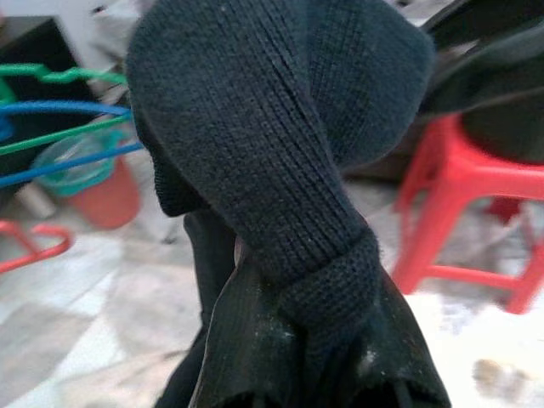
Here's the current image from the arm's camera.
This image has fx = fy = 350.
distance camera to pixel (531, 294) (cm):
83
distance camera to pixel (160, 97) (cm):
6
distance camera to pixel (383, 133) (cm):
8
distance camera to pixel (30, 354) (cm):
91
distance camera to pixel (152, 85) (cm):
6
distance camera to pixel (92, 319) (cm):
96
